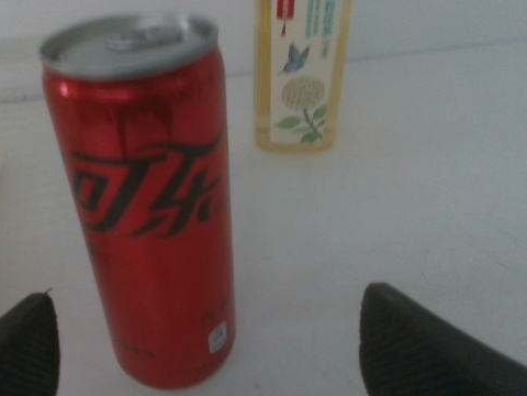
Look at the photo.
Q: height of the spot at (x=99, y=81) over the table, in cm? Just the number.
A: 14.2
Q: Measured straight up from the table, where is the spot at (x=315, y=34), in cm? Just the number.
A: 9.2
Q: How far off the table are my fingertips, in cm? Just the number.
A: 9.6
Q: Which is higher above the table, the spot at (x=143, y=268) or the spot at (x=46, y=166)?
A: spot at (x=143, y=268)
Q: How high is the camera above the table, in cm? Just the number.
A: 19.0
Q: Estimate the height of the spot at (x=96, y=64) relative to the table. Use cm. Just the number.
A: 14.5
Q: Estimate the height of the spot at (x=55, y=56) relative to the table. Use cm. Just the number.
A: 14.5
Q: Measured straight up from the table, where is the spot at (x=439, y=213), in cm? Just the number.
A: 0.0
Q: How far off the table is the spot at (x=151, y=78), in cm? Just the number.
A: 14.2
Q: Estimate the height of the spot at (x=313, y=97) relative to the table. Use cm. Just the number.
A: 5.0
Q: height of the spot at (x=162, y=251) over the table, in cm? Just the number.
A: 8.4
